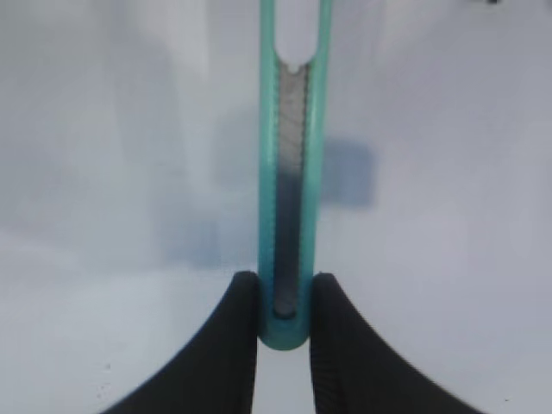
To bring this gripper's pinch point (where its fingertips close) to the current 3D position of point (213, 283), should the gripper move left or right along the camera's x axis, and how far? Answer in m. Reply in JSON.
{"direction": "left", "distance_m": 0.025}

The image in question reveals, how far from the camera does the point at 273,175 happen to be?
9.8 cm

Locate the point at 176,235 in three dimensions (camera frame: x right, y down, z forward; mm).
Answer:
(-35, 15, 147)

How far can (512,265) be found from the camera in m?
0.158

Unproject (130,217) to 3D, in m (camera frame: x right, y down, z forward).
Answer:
(-0.049, 0.008, 0.145)

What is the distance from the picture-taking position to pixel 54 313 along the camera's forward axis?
153 mm

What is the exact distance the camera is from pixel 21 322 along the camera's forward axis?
15.3cm

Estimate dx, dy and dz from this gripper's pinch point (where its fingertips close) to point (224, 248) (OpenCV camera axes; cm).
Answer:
(-2.0, -1.2, 2.9)

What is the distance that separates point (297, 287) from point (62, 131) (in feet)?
0.299

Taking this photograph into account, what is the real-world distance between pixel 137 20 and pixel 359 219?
9.6 cm

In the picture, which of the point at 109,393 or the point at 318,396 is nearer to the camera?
the point at 318,396

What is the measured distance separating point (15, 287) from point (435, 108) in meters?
0.157

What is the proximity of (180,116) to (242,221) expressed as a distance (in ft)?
0.133

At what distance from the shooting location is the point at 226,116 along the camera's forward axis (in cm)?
13.7

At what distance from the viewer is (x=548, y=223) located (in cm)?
15.3

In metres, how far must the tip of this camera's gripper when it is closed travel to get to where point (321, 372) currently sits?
0.027

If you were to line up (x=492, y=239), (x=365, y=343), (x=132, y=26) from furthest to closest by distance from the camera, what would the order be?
(x=492, y=239), (x=132, y=26), (x=365, y=343)

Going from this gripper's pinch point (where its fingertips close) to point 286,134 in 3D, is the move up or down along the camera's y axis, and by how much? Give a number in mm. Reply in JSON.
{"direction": "up", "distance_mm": 45}

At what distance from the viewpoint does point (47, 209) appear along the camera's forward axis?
143 mm

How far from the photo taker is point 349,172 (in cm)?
14.5

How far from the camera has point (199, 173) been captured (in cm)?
14.2

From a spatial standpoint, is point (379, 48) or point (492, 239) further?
point (492, 239)

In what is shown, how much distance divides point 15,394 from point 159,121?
0.389 feet

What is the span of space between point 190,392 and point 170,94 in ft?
0.311

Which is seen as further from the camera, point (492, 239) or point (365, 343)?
point (492, 239)

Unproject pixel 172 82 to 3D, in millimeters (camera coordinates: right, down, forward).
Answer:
(-33, -35, 134)

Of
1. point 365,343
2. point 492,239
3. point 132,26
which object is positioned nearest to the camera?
point 365,343
